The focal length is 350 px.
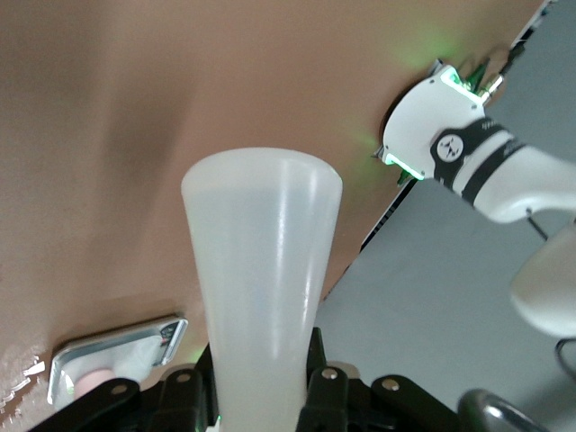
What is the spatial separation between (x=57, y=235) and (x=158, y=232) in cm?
11.6

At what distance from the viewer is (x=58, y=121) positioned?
301 millimetres

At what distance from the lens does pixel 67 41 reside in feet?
0.876

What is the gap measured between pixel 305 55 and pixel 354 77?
0.321ft

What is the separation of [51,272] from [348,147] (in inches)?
17.69

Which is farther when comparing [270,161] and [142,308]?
[142,308]

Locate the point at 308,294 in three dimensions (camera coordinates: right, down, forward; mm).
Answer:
(7, 30, 134)

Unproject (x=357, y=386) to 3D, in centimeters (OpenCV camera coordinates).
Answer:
(2.3, 5.7, 11.7)

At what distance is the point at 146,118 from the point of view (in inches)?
13.53

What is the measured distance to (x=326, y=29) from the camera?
0.392 metres

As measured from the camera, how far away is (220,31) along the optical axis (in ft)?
1.076

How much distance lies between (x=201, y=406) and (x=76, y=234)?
1.180ft

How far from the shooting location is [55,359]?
0.481 metres

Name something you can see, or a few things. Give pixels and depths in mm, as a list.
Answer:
- scale (117, 346): 524 mm

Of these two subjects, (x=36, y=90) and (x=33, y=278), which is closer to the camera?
(x=36, y=90)

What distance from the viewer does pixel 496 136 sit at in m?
0.484

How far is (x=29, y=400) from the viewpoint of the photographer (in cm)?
55.0

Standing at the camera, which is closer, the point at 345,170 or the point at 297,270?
the point at 297,270
